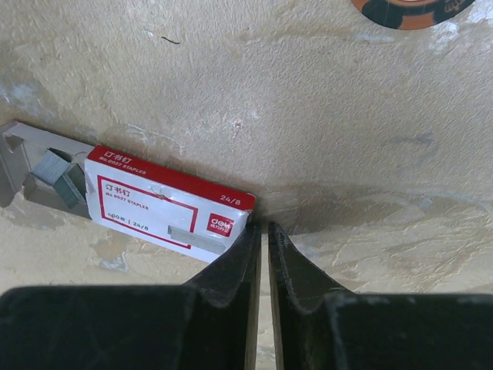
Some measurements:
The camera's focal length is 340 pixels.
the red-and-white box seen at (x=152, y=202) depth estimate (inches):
5.4
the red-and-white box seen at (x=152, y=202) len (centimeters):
6.7
